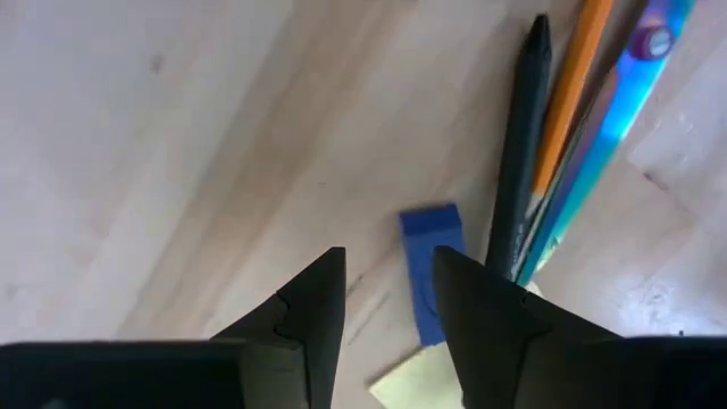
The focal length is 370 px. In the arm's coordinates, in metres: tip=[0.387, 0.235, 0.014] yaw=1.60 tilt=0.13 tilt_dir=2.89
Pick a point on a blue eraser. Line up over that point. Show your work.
Blue eraser: at (429, 225)
Going straight down, the gripper lands at: (392, 246)
Error right in the image: about 0.011 m
Error up in the image: about 0.009 m
Image right, in the arm's axes = (cos(yaw), sin(yaw)) = (cos(1.60), sin(1.60)) = (-0.029, 1.000)
Image up, in the arm's axes = (-sin(yaw), cos(yaw)) = (-1.000, -0.029)
Move = error right * image right + error up * image up = 0.011 * (-0.029, 1.000) + 0.009 * (-1.000, -0.029) = (-0.009, 0.011) m
New position = tip + move = (0.387, 0.235) + (-0.009, 0.011) = (0.378, 0.246) m
Distance to move = sqrt((-0.009)^2 + 0.011^2) = 0.014 m
Lined up before moving (within 0.02 m)? 0.014 < 0.02, so yes
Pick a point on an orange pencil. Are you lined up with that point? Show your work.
Orange pencil: at (582, 40)
Going straight down, the gripper lands at: (392, 246)
Error right in the image: about 0.055 m
Error up in the image: about 0.065 m
Image right, in the arm's axes = (cos(yaw), sin(yaw)) = (cos(1.60), sin(1.60)) = (-0.029, 1.000)
Image up, in the arm's axes = (-sin(yaw), cos(yaw)) = (-1.000, -0.029)
Move = error right * image right + error up * image up = 0.055 * (-0.029, 1.000) + 0.065 * (-1.000, -0.029) = (-0.067, 0.053) m
New position = tip + move = (0.387, 0.235) + (-0.067, 0.053) = (0.320, 0.288) m
Distance to move = sqrt((-0.067)^2 + 0.053^2) = 0.085 m
Lined up (within 0.02 m)? 0.085 >= 0.02, so no
